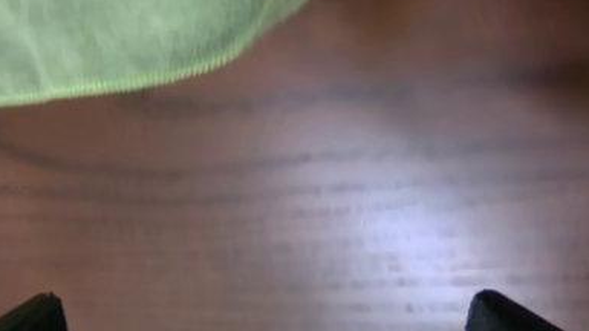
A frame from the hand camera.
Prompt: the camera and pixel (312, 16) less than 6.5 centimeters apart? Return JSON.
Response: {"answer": false}

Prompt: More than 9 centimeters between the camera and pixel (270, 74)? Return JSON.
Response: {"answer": true}

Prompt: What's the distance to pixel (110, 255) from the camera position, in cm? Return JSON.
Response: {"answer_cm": 21.5}

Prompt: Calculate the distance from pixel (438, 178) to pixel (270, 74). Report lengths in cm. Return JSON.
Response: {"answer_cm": 5.9}

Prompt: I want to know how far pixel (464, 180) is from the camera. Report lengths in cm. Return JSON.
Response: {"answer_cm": 14.3}

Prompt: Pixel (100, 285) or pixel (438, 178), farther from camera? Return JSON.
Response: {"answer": "pixel (100, 285)"}

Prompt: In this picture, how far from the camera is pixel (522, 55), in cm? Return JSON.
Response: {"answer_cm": 12.7}

